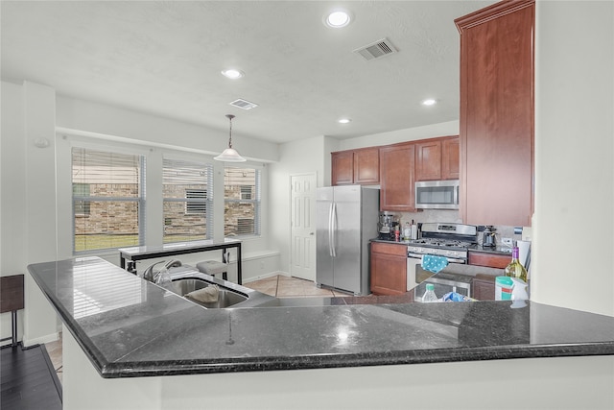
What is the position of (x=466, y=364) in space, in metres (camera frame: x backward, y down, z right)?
(-0.71, 0.39, 0.39)

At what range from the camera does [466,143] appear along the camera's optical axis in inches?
57.0

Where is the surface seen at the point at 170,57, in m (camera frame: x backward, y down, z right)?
(-2.30, -1.18, -1.09)

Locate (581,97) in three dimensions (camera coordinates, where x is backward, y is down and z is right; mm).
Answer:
(-902, -335, 858)

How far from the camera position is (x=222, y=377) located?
25.7 inches

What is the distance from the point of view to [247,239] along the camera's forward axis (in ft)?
18.2

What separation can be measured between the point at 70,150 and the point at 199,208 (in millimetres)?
1849

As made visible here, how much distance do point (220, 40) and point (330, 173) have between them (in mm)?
3345

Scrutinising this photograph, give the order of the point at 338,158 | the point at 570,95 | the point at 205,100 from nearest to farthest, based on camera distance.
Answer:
the point at 570,95 < the point at 205,100 < the point at 338,158

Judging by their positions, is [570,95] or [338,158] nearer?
[570,95]

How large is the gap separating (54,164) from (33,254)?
0.93m

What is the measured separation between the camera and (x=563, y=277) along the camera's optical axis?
3.07 ft

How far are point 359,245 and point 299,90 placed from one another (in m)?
2.42

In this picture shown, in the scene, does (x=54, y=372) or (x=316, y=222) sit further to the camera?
(x=316, y=222)

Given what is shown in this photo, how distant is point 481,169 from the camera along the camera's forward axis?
1.40 meters

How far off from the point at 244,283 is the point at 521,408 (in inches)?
186

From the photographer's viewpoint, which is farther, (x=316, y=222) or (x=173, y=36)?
(x=316, y=222)

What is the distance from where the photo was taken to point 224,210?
5137 mm

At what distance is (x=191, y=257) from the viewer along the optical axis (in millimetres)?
4590

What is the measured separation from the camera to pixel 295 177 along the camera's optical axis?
550cm

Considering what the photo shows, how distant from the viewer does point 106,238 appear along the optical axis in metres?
3.80

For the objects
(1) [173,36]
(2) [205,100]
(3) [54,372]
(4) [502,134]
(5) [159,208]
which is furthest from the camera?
(5) [159,208]

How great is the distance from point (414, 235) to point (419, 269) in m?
0.69
